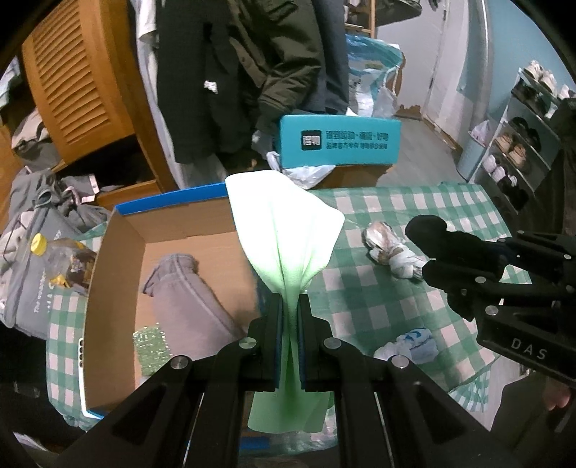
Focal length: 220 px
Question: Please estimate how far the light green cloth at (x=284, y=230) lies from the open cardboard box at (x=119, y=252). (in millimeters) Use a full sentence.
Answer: Measured in 3D, the distance from the light green cloth at (x=284, y=230) to the open cardboard box at (x=119, y=252) is 297 mm.

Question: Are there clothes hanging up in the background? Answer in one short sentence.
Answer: Yes, there are clothes hanging up in the background.

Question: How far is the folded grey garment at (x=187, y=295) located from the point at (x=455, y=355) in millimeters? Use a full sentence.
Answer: The segment joining the folded grey garment at (x=187, y=295) and the point at (x=455, y=355) has a length of 408 mm.

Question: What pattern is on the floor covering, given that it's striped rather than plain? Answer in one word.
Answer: Checked

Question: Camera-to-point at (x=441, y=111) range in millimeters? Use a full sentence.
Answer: The camera sees the point at (x=441, y=111) at a depth of 1207 mm.

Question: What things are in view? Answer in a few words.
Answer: Boxes, clothes, checked cloth, shoe rack, bottle, gripper

